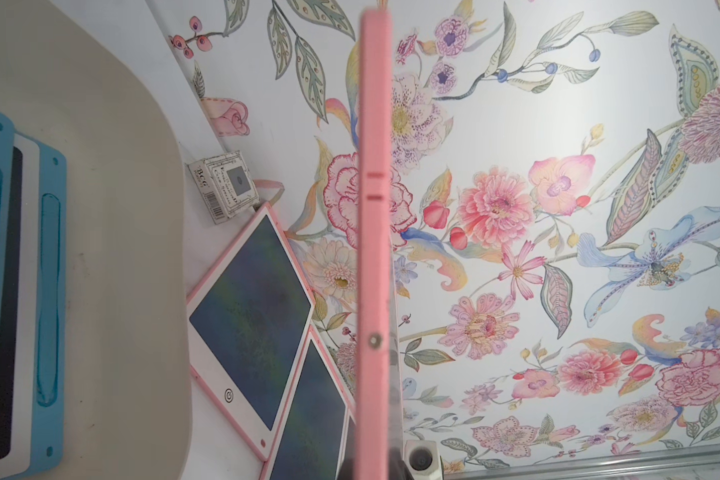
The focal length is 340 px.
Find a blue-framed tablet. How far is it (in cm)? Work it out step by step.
Position in the image: (29, 377)
Endpoints: (21, 475), (51, 148)
Size in pixels = √((51 - 21)² + (475 - 148)²) = 328 px
Physical size ≈ 18.6 cm
Distance from the camera = focal length · physical size / size in pixels = 340 · 18.6 / 328 = 19.3 cm
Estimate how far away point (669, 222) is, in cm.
50.0
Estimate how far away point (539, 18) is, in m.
0.379
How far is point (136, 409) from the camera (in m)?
0.208
